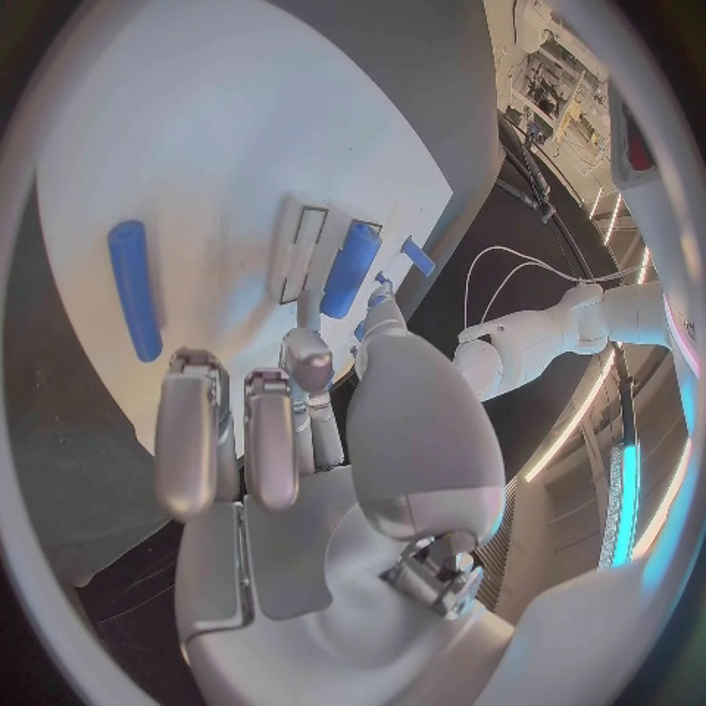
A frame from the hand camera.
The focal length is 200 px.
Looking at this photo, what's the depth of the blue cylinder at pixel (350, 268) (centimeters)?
13.1 centimeters

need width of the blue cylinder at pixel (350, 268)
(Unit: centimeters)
2.2 centimeters

